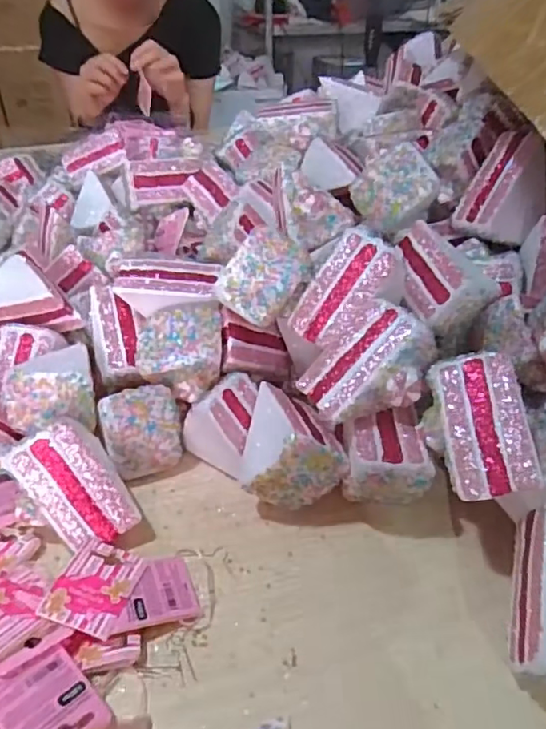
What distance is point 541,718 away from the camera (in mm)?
321

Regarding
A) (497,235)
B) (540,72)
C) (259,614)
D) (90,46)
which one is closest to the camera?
(259,614)

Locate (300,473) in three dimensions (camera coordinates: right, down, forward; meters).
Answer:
(0.019, 0.074, 0.391)

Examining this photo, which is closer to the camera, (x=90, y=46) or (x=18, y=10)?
(x=90, y=46)

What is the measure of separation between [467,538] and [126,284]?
33.3 cm

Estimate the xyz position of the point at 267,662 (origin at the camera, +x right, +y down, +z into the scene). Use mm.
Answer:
(-3, 177, 344)

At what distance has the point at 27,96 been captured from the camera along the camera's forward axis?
2448 millimetres

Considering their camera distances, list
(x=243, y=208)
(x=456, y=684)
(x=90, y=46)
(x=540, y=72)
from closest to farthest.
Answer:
(x=456, y=684) < (x=540, y=72) < (x=243, y=208) < (x=90, y=46)

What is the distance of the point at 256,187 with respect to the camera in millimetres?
591

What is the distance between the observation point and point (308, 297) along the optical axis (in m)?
0.447

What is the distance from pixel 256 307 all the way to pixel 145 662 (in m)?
0.252

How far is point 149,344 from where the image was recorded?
0.457 meters

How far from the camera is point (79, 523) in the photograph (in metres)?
0.392

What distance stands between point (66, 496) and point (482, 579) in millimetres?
285

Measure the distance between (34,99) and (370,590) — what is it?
2.681 metres

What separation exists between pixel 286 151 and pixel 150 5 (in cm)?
86.4

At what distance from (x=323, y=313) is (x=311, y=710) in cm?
26.0

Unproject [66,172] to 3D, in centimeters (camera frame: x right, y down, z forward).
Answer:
(-29.9, -27.7, 83.7)

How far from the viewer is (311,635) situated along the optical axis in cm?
35.6

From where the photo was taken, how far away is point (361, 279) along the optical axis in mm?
430

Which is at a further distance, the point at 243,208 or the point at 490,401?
the point at 243,208

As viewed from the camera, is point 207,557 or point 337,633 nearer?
point 337,633

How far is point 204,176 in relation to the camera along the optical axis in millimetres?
690
